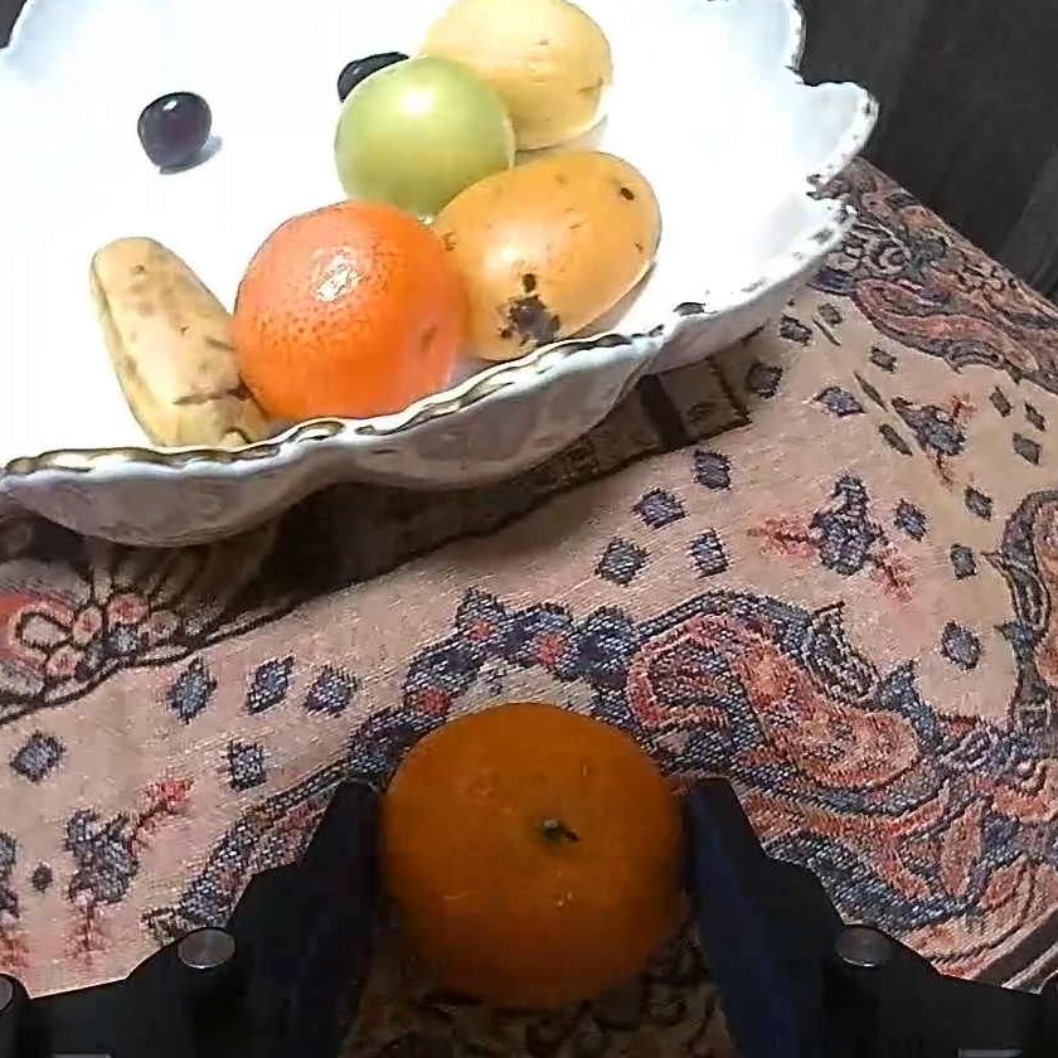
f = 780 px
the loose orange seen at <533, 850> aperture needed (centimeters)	4.2
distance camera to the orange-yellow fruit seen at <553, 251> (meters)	0.145
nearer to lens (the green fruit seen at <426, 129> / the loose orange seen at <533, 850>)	loose orange
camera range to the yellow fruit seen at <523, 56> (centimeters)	17.7
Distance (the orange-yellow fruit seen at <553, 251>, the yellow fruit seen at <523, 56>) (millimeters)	86
